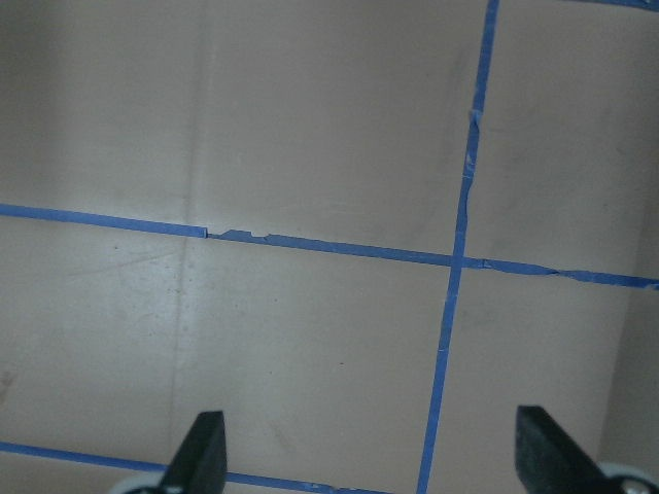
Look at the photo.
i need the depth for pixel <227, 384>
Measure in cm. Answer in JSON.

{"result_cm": 46.0}

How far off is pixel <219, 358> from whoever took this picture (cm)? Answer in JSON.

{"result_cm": 45.7}

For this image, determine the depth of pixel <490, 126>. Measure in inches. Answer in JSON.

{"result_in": 16.7}

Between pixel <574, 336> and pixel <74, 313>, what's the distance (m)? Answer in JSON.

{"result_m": 0.474}

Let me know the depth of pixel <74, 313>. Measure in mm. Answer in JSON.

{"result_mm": 456}

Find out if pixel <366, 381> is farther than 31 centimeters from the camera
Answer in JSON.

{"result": true}

